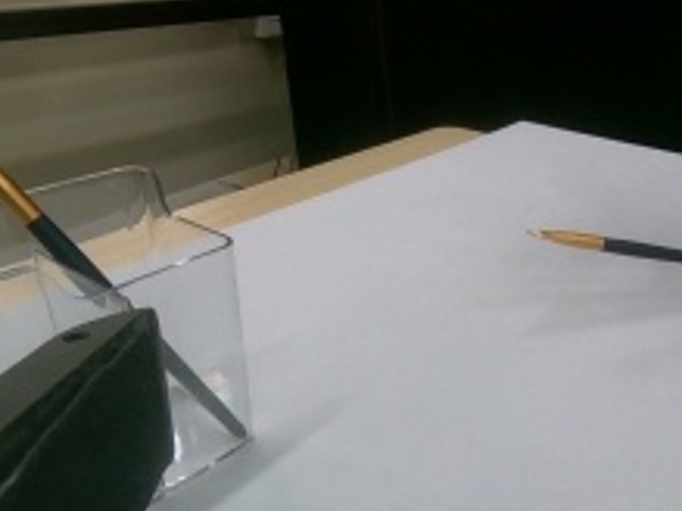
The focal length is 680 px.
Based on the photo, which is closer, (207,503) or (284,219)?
(207,503)

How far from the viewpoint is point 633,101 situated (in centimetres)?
121.2

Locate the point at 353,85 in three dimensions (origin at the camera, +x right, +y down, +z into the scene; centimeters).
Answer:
(3.5, -40.2, 163.3)

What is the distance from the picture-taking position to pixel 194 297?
0.233 metres

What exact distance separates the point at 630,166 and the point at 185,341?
1.531ft

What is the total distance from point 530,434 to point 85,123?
1.570 meters

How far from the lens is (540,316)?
0.354m

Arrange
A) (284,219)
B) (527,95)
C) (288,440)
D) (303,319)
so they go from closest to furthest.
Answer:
(288,440) → (303,319) → (284,219) → (527,95)

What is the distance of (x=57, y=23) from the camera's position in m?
1.096

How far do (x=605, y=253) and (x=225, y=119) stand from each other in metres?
1.655

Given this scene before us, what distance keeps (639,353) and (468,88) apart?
1.308 meters

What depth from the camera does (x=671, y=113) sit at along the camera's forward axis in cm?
115.6

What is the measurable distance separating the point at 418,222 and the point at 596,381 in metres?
0.205

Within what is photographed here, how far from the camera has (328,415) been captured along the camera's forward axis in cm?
28.8

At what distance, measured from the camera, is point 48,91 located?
156.4cm

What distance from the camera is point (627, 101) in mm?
1220

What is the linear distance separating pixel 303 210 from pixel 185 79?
4.667 feet

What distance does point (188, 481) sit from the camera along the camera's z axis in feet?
0.845

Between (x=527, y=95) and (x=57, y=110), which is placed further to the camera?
(x=57, y=110)

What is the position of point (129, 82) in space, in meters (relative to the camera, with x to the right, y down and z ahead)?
(-0.494, -0.408, 1.700)

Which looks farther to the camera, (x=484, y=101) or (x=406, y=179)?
(x=484, y=101)

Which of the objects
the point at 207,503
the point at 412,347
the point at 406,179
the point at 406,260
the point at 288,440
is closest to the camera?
the point at 207,503

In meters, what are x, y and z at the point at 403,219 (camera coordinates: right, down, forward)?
(0.046, -0.025, 0.484)
